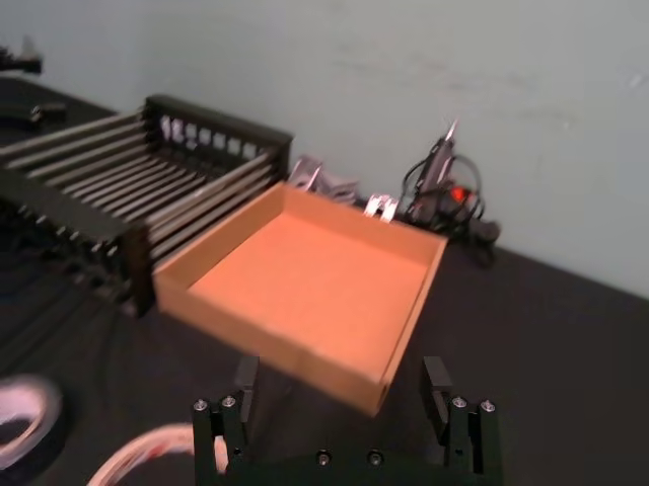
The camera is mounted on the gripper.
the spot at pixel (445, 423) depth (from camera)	0.150 m
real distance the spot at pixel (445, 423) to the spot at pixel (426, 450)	0.137 m
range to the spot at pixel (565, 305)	0.409 m
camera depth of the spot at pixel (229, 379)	0.292 m
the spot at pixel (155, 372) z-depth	0.289 m
